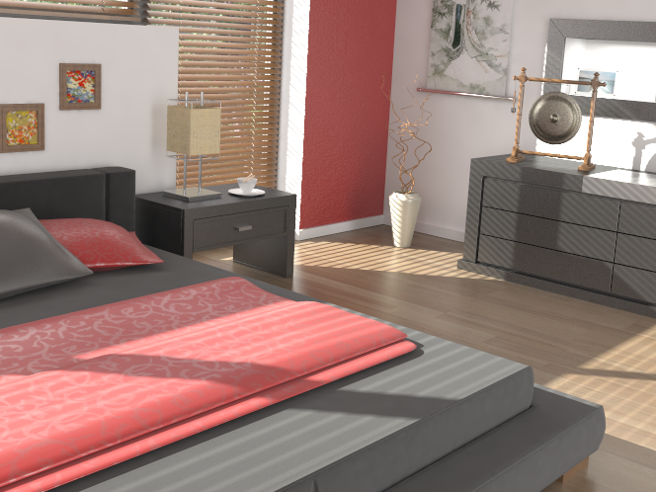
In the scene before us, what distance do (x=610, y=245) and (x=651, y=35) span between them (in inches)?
45.5

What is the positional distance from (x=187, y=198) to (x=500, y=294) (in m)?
1.59

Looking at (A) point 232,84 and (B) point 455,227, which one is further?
(B) point 455,227

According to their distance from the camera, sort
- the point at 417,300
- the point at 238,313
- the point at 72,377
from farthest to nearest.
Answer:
1. the point at 417,300
2. the point at 238,313
3. the point at 72,377

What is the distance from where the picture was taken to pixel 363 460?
196 centimetres

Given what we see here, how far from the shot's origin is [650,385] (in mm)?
3230

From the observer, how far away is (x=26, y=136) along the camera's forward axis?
146 inches

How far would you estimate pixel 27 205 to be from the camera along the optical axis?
3.56m

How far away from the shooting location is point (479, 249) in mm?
4664

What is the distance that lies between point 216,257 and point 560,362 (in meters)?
2.04

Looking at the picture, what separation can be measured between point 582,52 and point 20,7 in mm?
3005

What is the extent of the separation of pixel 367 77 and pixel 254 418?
3.65m

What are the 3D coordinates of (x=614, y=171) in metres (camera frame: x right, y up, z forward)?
(1.46, 0.38, 4.41)

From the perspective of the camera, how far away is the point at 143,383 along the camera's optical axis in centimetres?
213

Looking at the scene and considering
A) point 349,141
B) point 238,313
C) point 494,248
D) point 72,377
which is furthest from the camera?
point 349,141

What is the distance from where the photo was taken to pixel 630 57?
4.77 m

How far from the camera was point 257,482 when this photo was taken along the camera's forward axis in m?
1.80

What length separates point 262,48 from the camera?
16.2 ft

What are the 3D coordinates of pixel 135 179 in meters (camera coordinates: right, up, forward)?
(-0.90, 0.32, 4.16)

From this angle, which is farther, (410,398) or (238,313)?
(238,313)

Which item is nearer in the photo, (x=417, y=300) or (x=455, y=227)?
(x=417, y=300)

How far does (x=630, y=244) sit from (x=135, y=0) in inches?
105

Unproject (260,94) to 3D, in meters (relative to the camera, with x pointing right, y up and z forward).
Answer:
(-0.39, 0.87, 5.03)
